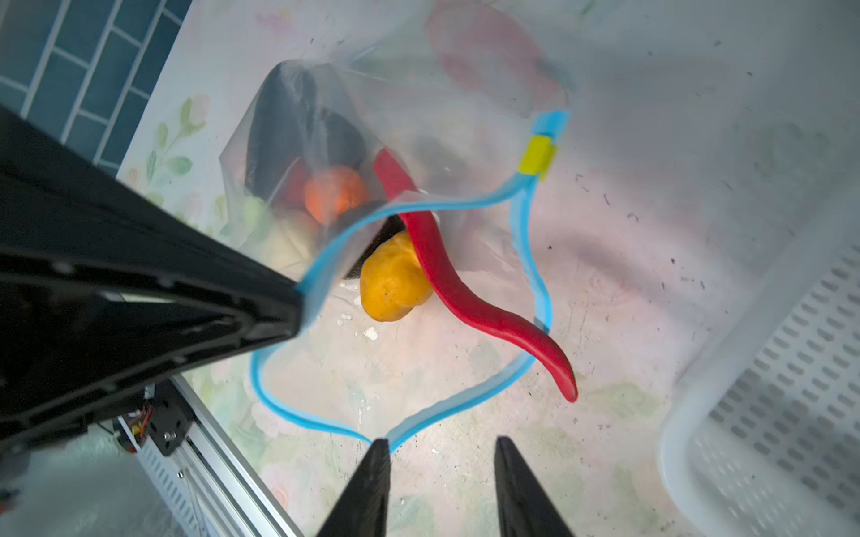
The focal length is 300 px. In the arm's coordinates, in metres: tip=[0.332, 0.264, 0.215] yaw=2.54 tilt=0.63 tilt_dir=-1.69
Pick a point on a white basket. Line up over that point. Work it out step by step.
White basket: pixel (759, 439)
Spot straight below the gripper: (502, 355)
Error right in the image: about 0.187 m
Error up in the image: about -0.049 m
Image right, in the arm's axes = (cos(yaw), sin(yaw)) = (cos(2.54), sin(2.54)) = (-0.824, 0.566)
Image up, in the arm's axes = (-sin(yaw), cos(yaw)) = (-0.566, -0.824)
Move = error right * image right + error up * image up = 0.187 * (-0.824, 0.566) + (-0.049) * (-0.566, -0.824) = (-0.126, 0.146) m
New position = tip + move = (0.332, 0.264) + (-0.126, 0.146) = (0.206, 0.410) m
Distance to move = sqrt((-0.126)^2 + 0.146^2) = 0.193 m
Lined up before the move (within 0.02 m)? 0.193 >= 0.02, so no
